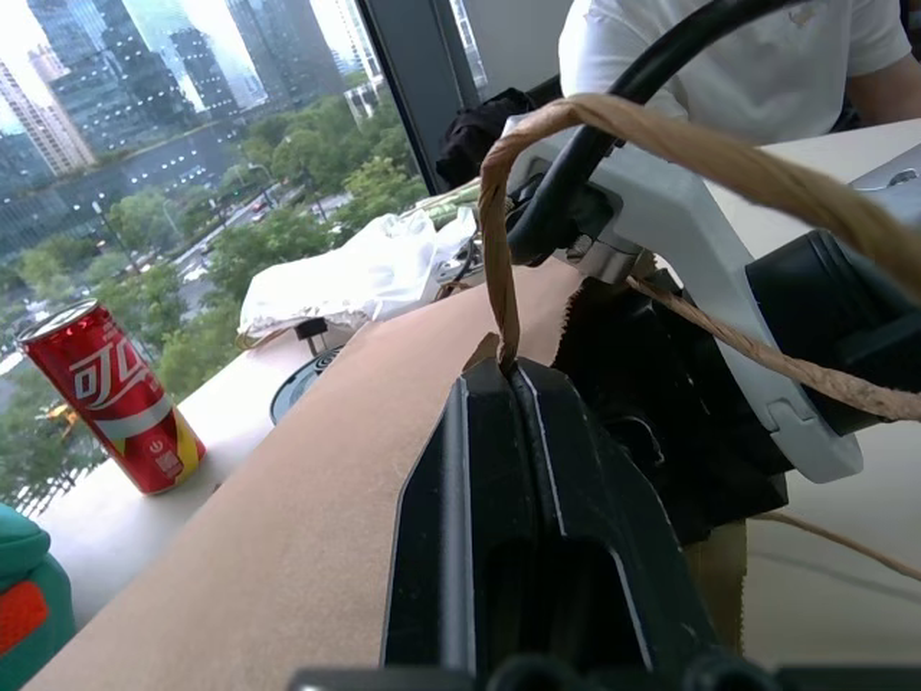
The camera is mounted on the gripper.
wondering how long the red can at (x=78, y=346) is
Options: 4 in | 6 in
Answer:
6 in
